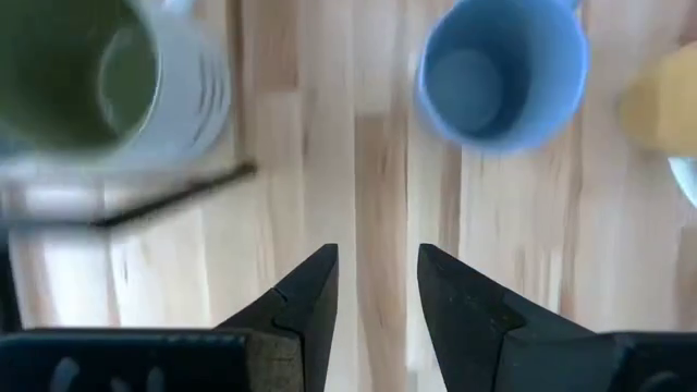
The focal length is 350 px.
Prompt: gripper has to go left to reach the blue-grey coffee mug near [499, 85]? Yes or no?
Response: No

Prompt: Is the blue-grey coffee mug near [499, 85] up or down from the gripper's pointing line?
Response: It's up in the gripper's frame.

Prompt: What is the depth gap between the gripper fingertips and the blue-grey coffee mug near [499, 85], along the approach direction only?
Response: Something like 0.194 metres.

